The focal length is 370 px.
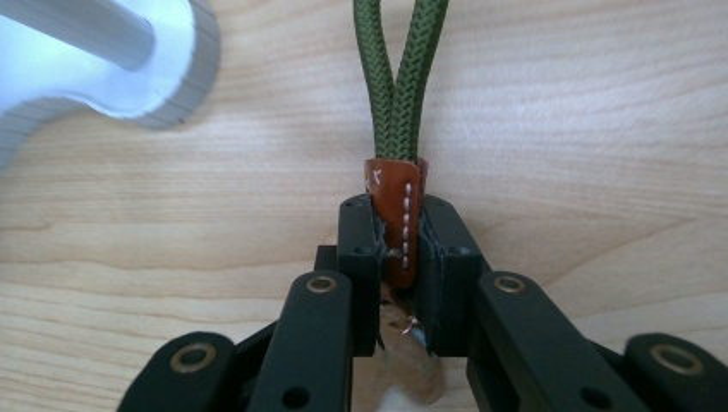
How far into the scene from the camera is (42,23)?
108 millimetres

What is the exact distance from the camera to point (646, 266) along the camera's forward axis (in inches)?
4.51

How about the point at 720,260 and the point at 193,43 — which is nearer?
the point at 720,260

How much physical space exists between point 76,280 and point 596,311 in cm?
20.5

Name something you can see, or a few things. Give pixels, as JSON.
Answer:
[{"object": "green cord keychain", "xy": [397, 122]}]

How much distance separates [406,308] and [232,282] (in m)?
0.079

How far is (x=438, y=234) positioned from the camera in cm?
8.4

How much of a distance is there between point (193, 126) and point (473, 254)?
0.405ft

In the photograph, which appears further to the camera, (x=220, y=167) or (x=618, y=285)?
(x=220, y=167)

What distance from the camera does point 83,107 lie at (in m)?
0.159

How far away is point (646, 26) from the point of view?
0.114m

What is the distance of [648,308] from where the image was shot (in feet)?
0.376

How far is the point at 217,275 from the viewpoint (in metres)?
0.147

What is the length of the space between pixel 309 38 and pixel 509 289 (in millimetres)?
113

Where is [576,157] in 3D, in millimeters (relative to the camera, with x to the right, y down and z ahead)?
(68, -16, 119)

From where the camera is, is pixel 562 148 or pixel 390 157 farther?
pixel 562 148

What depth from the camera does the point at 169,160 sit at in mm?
152

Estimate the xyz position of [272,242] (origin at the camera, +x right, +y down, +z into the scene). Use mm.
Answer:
(-35, 14, 142)
